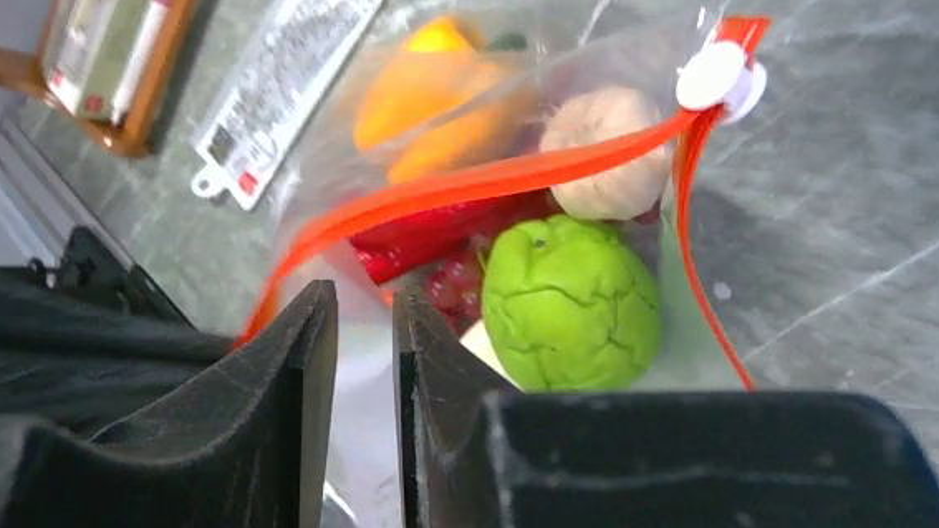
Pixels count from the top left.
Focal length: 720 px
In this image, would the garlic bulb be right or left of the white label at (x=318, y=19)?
right

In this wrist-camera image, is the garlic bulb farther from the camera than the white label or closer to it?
closer

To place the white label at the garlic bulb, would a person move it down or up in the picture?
down

